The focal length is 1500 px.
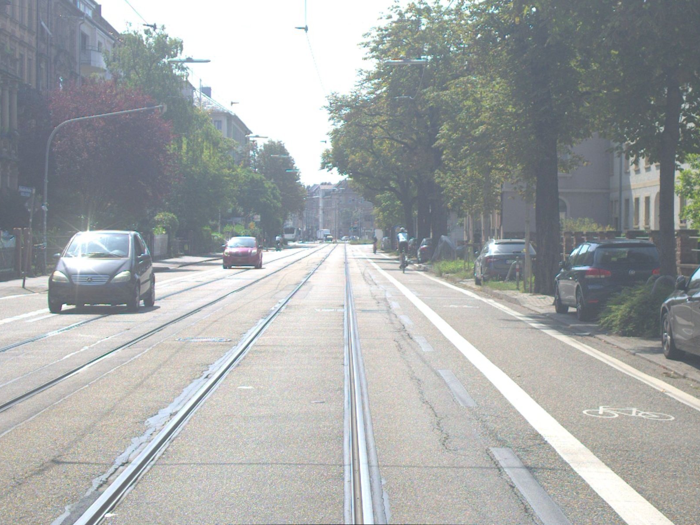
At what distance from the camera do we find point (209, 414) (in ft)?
41.6

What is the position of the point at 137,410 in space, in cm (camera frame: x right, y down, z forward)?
(-182, 126, 1285)

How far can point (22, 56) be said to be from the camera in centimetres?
6643

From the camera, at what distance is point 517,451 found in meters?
10.9

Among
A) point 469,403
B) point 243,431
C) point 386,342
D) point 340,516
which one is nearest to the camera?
point 340,516

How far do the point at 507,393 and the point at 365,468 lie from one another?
198 inches

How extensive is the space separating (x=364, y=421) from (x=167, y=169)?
58.5m

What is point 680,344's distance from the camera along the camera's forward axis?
1973 cm

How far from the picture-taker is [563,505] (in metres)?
8.77

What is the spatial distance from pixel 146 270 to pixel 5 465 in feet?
64.7

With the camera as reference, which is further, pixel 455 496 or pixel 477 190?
pixel 477 190

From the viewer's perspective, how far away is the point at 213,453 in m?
10.6

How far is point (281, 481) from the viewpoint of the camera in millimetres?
9422

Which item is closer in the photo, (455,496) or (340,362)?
(455,496)

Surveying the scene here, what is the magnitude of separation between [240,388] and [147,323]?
9931 millimetres

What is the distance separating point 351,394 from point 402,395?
1.63ft

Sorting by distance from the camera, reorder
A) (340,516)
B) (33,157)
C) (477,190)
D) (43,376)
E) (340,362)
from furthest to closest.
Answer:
1. (33,157)
2. (477,190)
3. (340,362)
4. (43,376)
5. (340,516)

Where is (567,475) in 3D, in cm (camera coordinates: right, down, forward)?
(143, 139, 984)

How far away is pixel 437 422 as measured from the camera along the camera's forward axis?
40.6ft

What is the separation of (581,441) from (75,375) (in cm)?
643

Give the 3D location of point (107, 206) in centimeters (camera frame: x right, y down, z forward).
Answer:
(-1175, -269, 7250)

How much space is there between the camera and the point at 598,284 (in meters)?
27.1

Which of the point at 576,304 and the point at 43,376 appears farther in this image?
the point at 576,304
